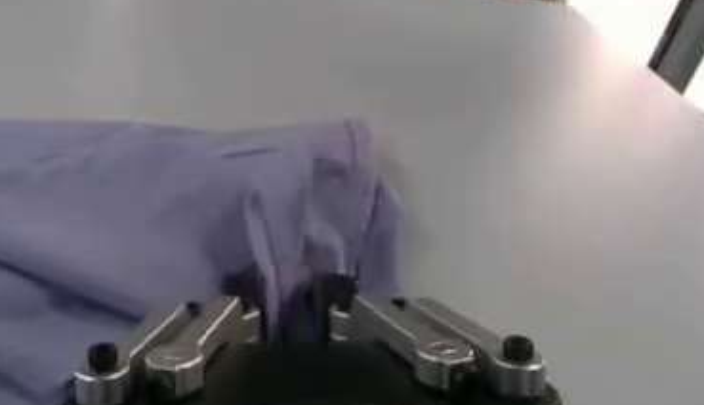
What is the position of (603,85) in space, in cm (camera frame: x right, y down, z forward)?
(18.0, -8.6, 47.6)

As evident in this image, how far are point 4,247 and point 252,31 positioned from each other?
10.37 inches

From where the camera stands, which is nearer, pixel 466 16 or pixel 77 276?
pixel 77 276

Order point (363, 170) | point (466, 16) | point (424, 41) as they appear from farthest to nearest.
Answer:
point (466, 16)
point (424, 41)
point (363, 170)

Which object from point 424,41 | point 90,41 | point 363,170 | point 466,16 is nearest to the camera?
point 363,170

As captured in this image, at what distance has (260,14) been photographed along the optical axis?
0.45 m

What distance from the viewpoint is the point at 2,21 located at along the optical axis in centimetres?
36.4

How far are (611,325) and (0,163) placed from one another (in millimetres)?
257

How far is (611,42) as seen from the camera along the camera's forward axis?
55.3cm

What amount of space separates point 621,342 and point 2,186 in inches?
9.76

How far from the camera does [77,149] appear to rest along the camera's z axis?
0.862 ft

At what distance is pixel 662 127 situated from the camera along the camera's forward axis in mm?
436

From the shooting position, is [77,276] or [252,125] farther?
[252,125]

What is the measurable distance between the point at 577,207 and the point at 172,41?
25.8 cm

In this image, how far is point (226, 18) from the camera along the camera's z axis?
436mm

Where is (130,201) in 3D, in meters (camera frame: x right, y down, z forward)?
(-0.087, 0.000, 0.239)

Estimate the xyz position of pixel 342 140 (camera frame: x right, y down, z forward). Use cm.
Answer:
(-0.5, -2.8, 28.8)

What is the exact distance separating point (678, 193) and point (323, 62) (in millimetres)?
219

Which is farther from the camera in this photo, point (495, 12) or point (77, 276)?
point (495, 12)

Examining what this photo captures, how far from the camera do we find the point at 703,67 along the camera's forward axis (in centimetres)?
220.6

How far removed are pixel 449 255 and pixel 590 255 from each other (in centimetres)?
7.0

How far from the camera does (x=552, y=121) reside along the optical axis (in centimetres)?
41.3

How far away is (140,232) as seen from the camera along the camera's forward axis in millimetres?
229
